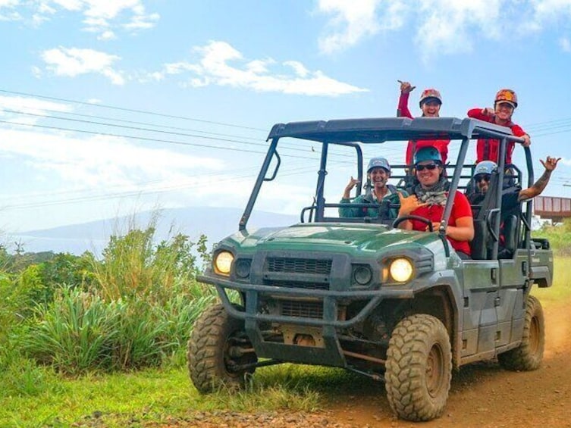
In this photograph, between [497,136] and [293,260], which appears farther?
[497,136]

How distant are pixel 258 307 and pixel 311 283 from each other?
491 millimetres

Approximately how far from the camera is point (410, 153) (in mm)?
9333

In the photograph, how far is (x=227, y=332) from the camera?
7267mm

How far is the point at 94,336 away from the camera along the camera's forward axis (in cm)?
901

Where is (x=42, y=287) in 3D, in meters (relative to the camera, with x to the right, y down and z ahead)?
(-3.17, 0.96, 11.16)

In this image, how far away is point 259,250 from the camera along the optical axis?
6.79 m

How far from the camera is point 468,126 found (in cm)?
723

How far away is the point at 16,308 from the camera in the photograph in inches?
370

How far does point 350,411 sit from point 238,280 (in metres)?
1.38

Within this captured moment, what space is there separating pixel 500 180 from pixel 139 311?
4142 millimetres

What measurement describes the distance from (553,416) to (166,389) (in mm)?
3404

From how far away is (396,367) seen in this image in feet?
21.0

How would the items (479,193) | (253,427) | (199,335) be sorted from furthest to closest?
(479,193) → (199,335) → (253,427)

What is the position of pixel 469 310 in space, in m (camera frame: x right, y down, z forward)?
(1.57, 0.82, 7.36)

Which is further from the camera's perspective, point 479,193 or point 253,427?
point 479,193

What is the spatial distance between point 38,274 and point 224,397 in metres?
5.58

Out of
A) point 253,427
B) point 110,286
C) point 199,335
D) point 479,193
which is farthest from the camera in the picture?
point 110,286

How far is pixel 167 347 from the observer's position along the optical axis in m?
9.43

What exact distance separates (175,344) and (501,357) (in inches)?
138

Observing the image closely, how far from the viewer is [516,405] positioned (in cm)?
743

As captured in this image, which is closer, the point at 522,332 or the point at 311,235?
the point at 311,235

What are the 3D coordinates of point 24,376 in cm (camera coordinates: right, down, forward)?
(-244, 152, 800)
